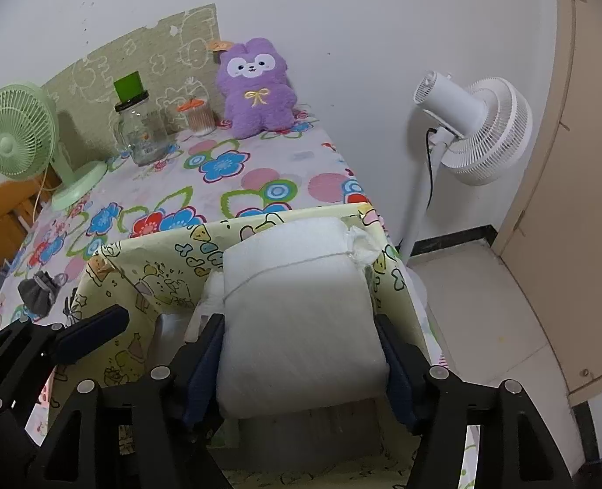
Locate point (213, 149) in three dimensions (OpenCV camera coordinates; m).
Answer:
(-0.157, -0.171, 0.448)

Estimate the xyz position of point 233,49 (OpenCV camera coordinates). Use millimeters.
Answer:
(-135, -393, 427)

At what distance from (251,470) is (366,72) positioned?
28.24 inches

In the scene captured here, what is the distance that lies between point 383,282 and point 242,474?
0.15m

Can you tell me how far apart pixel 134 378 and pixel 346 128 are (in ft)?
2.21

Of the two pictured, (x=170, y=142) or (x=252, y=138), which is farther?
(x=170, y=142)

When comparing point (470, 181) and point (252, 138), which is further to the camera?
point (470, 181)

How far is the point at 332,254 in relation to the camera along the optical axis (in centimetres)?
11.6

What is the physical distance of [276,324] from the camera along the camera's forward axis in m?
0.10

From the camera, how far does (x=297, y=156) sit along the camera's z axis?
393 millimetres

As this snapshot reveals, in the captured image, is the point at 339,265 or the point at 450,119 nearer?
the point at 339,265

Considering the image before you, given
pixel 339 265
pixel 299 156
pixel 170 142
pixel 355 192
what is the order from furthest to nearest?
pixel 170 142
pixel 299 156
pixel 355 192
pixel 339 265

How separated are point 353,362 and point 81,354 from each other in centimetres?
13.7

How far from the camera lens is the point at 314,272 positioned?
0.11m

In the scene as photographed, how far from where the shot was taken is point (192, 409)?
6.4cm

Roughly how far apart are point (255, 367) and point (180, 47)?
2.031 feet

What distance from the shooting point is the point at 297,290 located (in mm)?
105

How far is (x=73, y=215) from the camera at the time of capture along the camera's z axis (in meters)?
0.39

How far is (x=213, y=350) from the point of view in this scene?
0.09 m

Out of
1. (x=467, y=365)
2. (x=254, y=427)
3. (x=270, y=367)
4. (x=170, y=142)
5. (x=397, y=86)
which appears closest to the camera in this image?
(x=270, y=367)

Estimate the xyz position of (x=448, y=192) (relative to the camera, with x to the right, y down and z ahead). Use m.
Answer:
(0.551, -0.197, 0.888)

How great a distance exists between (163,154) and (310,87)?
0.36 m

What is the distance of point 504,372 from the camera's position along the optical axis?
72.6cm
